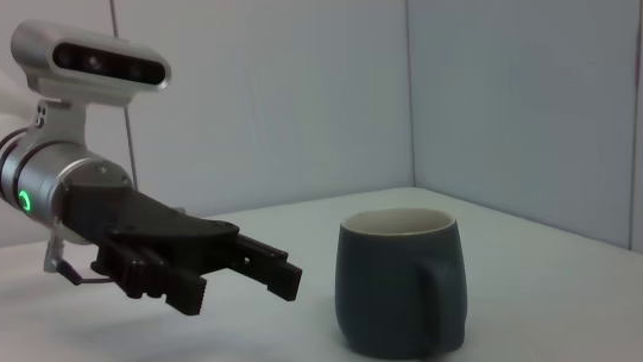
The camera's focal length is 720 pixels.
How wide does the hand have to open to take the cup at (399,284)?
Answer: 8.9cm
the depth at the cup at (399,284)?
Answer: 46.1cm
